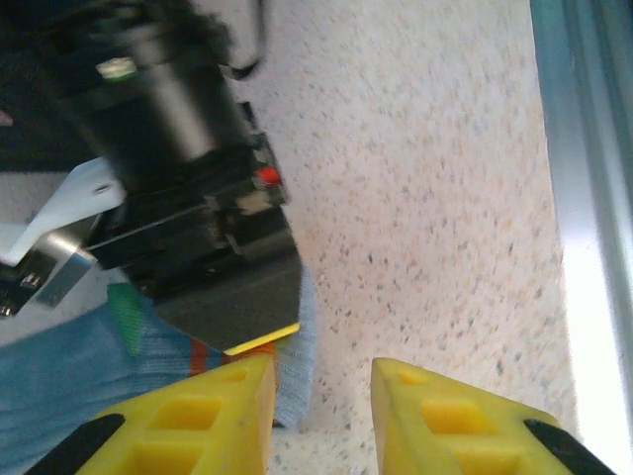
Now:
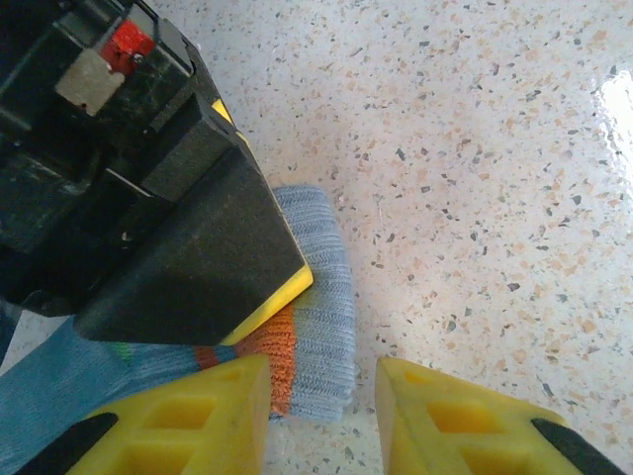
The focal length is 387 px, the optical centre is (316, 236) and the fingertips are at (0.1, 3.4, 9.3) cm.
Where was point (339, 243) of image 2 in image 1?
[313, 308]
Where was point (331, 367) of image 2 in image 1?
[299, 388]
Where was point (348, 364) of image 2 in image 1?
[308, 389]
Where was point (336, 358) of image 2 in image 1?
[302, 383]
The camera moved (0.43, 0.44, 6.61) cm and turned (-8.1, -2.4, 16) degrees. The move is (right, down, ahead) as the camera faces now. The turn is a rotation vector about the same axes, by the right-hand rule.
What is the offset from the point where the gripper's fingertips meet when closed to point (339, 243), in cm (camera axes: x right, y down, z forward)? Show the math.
In image 1: (313, 308)
Lens distortion: small
With the camera's turn undone = (313, 308) rotated by (8.1, 2.4, -16) degrees = (341, 249)
Parallax in y = 249 - 243 = 6 px, too small to triangulate
Depth by eye ≈ 14.4 cm
Right of the camera = (x - centre x) · depth / focal length = (339 - 316) · 14.4 / 387 = 0.9 cm
Down from the camera = (y - centre y) · depth / focal length = (243 - 236) · 14.4 / 387 = 0.3 cm
From the fingertips = (right, down, depth) - fingertips = (0.9, 0.3, 14.4) - (0.1, 3.4, 9.3) = (0.8, -3.1, 5.1) cm
Is that point where the fingertips would close? no
